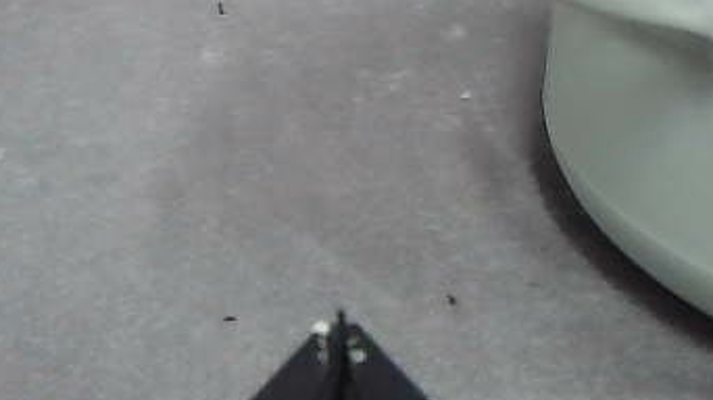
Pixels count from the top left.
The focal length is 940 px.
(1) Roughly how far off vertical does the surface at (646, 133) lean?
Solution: 2°.
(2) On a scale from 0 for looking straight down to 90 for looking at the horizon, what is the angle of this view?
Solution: 54°.
